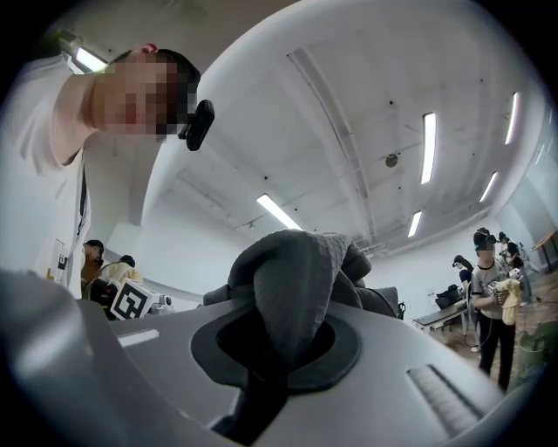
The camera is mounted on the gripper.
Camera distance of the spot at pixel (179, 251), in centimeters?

Around 215.5 cm.

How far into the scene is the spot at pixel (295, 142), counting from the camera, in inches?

I'd say 75.1 in.

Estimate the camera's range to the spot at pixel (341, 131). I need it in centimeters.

Roughly 168.9 cm from the viewpoint.

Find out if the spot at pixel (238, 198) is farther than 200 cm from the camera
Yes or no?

Yes

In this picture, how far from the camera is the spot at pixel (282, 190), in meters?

2.685 m.

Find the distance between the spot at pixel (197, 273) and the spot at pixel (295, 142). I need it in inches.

Straight line: 116.7 in.

